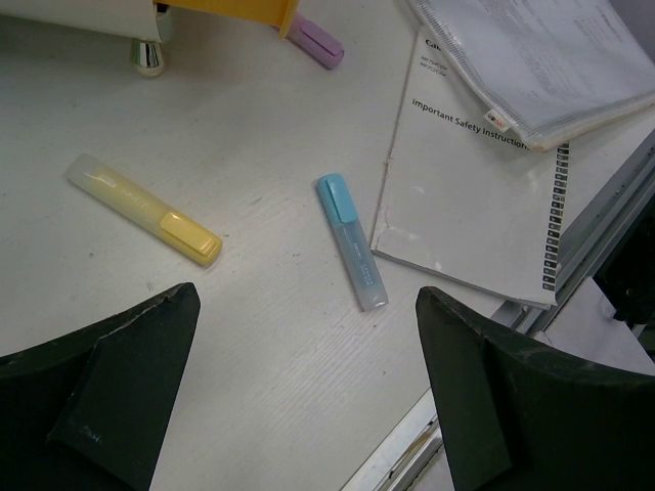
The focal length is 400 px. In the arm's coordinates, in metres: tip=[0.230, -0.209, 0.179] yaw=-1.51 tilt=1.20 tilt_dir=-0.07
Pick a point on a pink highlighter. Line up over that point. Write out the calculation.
Pink highlighter: at (305, 35)
Going straight down, the gripper lands at: (245, 333)
Gap right in the image: about 0.036 m
Gap up in the image: about 0.263 m
Image right, in the arm's axes = (cos(yaw), sin(yaw)) = (cos(-1.51), sin(-1.51)) = (0.061, -0.998)
Image up, in the arm's axes = (-sin(yaw), cos(yaw)) = (0.998, 0.061)
Move = gap right * image right + gap up * image up = 0.036 * (0.061, -0.998) + 0.263 * (0.998, 0.061) = (0.265, -0.020) m
Target = tip + move = (0.230, -0.209) + (0.265, -0.020) = (0.495, -0.229) m
Distance to move = sqrt(0.265^2 + (-0.020)^2) = 0.266 m
Lined up to begin with (within 0.02 m)? 0.266 >= 0.02, so no
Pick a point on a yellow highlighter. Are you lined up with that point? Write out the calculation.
Yellow highlighter: at (87, 173)
Going straight down, the gripper lands at: (245, 333)
Gap right in the image: about -0.119 m
Gap up in the image: about 0.105 m
Image right, in the arm's axes = (cos(yaw), sin(yaw)) = (cos(-1.51), sin(-1.51)) = (0.061, -0.998)
Image up, in the arm's axes = (-sin(yaw), cos(yaw)) = (0.998, 0.061)
Move = gap right * image right + gap up * image up = -0.119 * (0.061, -0.998) + 0.105 * (0.998, 0.061) = (0.098, 0.125) m
Target = tip + move = (0.230, -0.209) + (0.098, 0.125) = (0.328, -0.084) m
Distance to move = sqrt(0.098^2 + 0.125^2) = 0.159 m
Lined up (within 0.02 m)? 0.159 >= 0.02, so no
